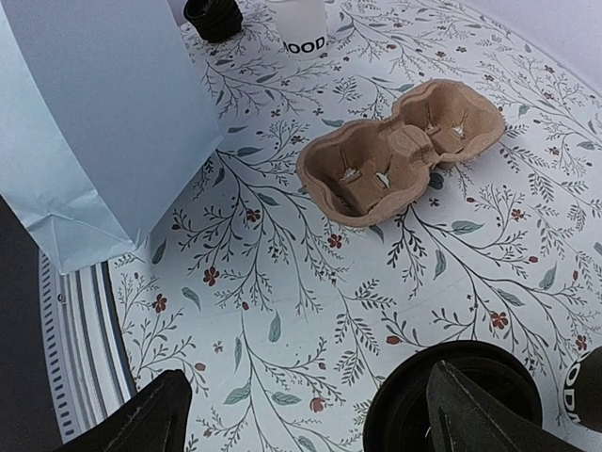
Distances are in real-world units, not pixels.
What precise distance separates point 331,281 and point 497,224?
0.166 m

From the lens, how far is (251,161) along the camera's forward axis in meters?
0.356

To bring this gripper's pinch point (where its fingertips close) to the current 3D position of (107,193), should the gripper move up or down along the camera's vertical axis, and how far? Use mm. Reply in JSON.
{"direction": "up", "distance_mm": 75}

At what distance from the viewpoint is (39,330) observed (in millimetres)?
306

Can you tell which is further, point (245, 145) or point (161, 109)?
point (245, 145)

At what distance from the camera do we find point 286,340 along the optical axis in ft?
0.840

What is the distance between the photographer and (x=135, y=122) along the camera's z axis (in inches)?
8.88

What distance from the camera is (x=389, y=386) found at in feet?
0.430

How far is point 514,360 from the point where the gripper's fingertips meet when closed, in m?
0.103

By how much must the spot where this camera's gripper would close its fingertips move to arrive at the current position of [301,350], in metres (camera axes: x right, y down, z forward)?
(-0.002, 0.052, 0.157)

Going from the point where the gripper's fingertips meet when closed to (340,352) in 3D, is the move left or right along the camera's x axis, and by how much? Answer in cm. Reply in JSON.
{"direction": "right", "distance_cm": 2.9}

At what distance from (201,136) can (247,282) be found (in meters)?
0.151

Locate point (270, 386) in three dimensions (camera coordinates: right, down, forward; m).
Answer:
(-0.026, 0.133, 0.240)

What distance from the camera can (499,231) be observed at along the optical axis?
26.0 cm

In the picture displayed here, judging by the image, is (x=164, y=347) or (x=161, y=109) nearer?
(x=161, y=109)

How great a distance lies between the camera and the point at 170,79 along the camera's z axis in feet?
0.823

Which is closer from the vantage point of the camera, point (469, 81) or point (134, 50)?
point (134, 50)

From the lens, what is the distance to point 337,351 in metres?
0.244

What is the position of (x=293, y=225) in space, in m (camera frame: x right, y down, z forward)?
(-0.009, 0.002, 0.306)

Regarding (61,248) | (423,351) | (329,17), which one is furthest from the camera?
(329,17)

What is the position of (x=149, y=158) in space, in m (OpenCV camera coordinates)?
(-0.129, -0.055, 0.245)

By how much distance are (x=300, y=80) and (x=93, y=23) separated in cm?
29.1

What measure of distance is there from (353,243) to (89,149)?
0.755 ft

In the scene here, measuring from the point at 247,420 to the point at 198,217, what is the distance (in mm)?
210

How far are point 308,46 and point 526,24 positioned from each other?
0.388 m

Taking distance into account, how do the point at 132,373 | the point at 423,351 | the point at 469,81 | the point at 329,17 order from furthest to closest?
the point at 329,17
the point at 469,81
the point at 132,373
the point at 423,351

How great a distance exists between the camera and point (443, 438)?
0.080 meters
